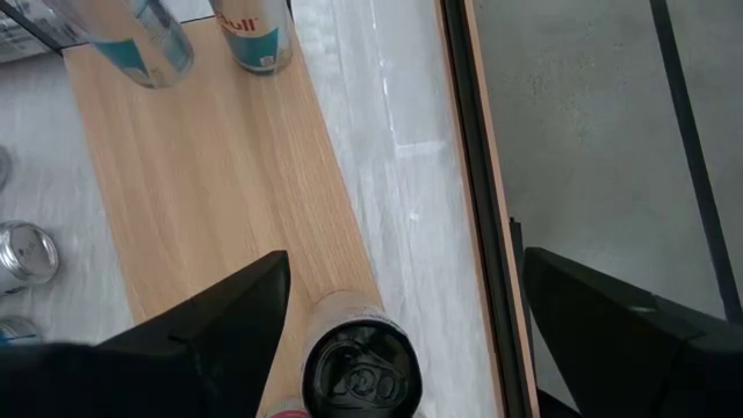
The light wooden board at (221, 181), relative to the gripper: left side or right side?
left

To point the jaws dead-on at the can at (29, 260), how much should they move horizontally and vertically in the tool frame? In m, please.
left 0.283 m / down 0.089 m

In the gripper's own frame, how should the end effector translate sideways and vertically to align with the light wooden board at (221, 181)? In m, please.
left 0.136 m / down 0.035 m

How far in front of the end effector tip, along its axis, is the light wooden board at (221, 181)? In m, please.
0.214 m

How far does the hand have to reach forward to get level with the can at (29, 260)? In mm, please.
171 mm

